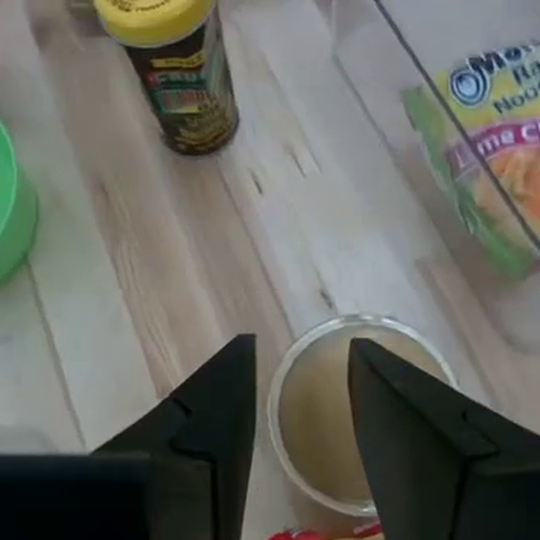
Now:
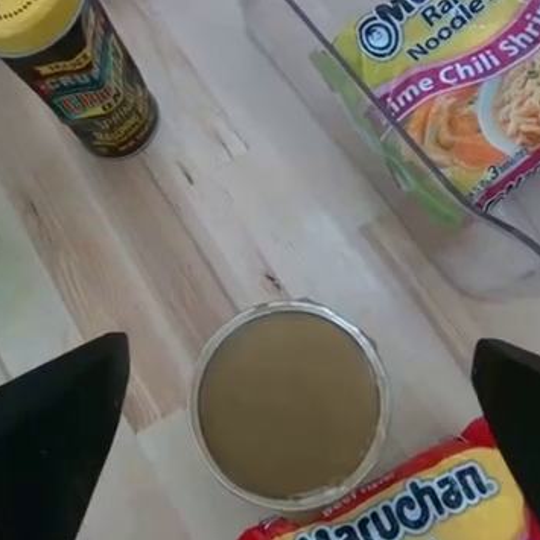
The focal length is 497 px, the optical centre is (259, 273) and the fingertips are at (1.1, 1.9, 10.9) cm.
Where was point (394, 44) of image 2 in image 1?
[481, 95]
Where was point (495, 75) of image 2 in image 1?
out of view
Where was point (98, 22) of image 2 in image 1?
[213, 28]
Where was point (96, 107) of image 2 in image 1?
[193, 105]
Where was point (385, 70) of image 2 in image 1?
[470, 117]
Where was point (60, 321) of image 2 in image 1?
[113, 304]
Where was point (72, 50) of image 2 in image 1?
[189, 50]
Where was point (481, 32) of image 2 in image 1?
out of view
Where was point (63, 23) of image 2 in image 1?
[190, 25]
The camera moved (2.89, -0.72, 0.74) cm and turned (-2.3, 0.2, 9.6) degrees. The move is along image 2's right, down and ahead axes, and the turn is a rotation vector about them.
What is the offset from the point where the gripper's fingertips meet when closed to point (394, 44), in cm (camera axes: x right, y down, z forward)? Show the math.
Match in image 1: (481, 95)
Lens distortion: small
Without the rotation = (481, 95) rotated by (2.3, -0.2, -9.6) degrees = (448, 37)
Disparity in x = 448 - 394 = 54 px
Pixels from centre = 448 - 259 = 189 px
Depth = (focal length × move right - pixels from centre × move ahead) / disparity = (497 × 2.89 - 189 × 0.74) / 54 = (1436.33 - 139.86) / 54 = 1296.47 / 54 = 24.0 cm
Right of the camera = (x - centre x) × depth / focal length = (394 - 259) × 24.0 / 497 = 6.5 cm
Down from the camera = (y - centre y) × depth / focal length = (44 - 273) × 24.0 / 497 = -11.1 cm
Offset = (right, down, depth) - fingertips = (6.5, -11.1, 24.0) - (1.1, 1.9, 10.9) = (5.4, -13.0, 13.1) cm
Would the fingertips close on that exact spot? no
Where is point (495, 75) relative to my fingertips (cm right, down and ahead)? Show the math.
Match in image 1: out of view, so can't triangulate
Depth ≈ 22.2 cm
Right of the camera ≈ 10.6 cm
Down from the camera ≈ -9.0 cm
Offset = (right, down, depth) - fingertips = (10.6, -9.0, 22.2) - (1.1, 1.9, 10.9) = (9.5, -10.9, 11.3) cm
Would the fingertips close on that exact spot? no
